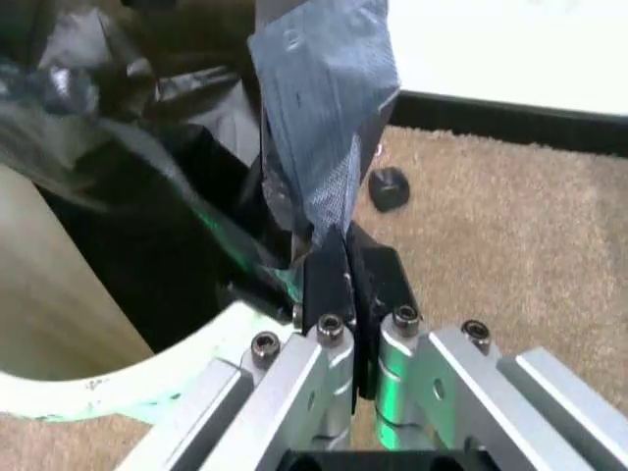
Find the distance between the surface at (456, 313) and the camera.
0.396 metres.
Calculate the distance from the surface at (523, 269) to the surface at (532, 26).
Approximately 0.235 metres.
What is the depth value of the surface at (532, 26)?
0.406 metres, roughly.
